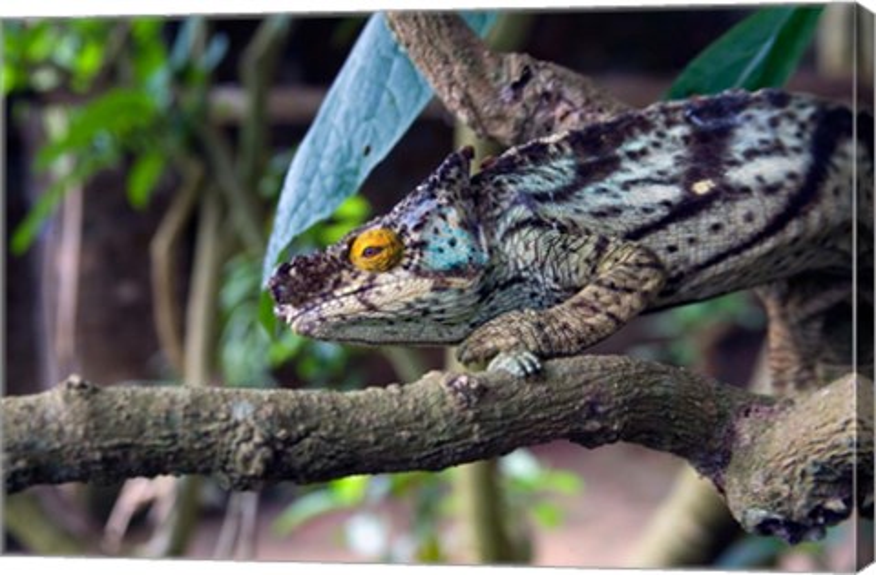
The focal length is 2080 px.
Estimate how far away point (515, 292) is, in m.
0.635
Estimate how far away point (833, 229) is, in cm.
68.8
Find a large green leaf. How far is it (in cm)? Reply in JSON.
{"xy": [353, 130], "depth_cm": 71.1}
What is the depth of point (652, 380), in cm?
60.5
